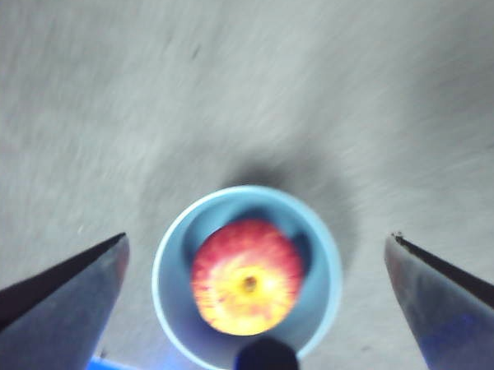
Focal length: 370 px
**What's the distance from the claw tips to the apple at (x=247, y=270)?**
0.106 meters

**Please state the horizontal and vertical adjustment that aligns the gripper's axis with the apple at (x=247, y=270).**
Left: 0.009 meters and down: 0.070 meters

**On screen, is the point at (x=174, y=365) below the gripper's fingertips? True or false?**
True

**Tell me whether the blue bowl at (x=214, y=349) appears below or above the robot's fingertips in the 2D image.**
Below

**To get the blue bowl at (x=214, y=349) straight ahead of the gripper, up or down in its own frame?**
Down

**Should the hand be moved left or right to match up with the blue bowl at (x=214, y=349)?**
Left

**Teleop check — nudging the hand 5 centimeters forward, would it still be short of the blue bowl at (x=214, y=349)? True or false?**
True

